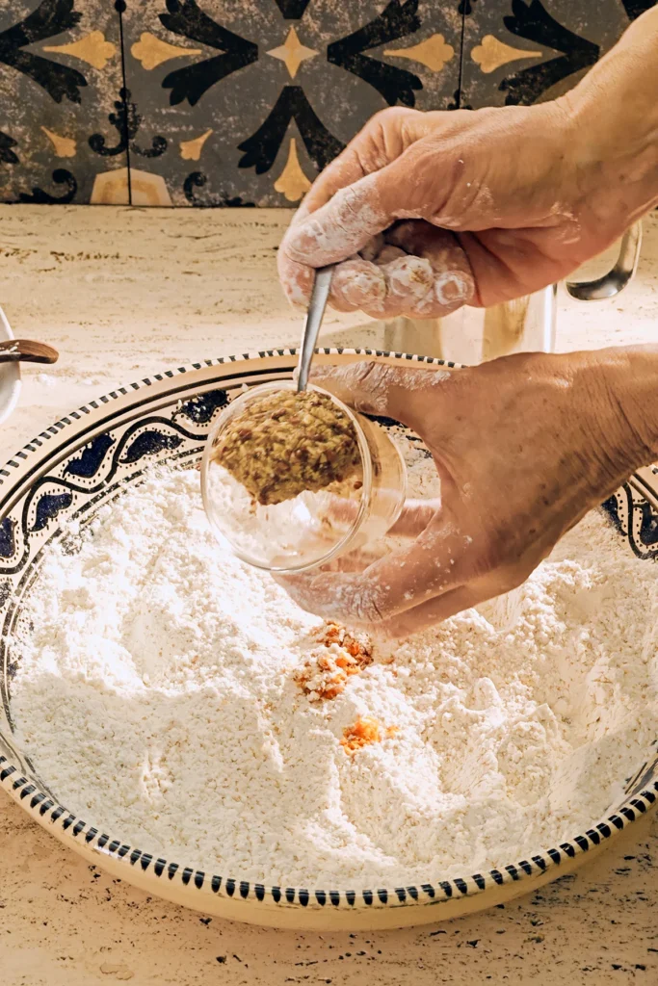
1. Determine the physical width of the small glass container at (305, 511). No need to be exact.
8 cm
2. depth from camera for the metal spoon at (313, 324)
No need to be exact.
65 cm
